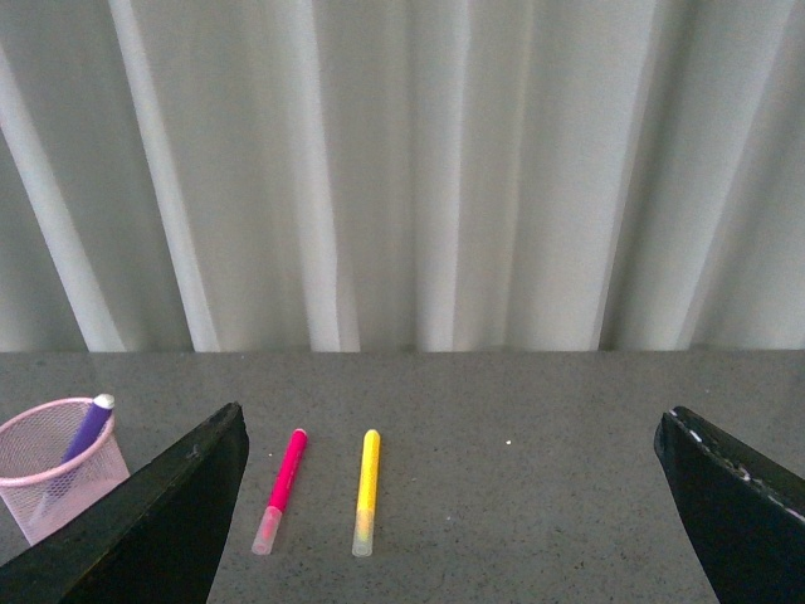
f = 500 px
<question>How far must the arm move sideways so the gripper is aligned with the pink pen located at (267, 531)? A rough figure will do. Say it as you would aloud.</question>
<answer>left: twelve centimetres</answer>
<question>would 30 centimetres of forward travel leave the gripper short of the pink pen</question>
<answer>no</answer>
<question>Where is the pink pen vertically relative to where my hand is pointing, in the wrist camera image? A rough figure will do. Say it as you would aloud.</question>
<answer>down: twenty-nine centimetres</answer>
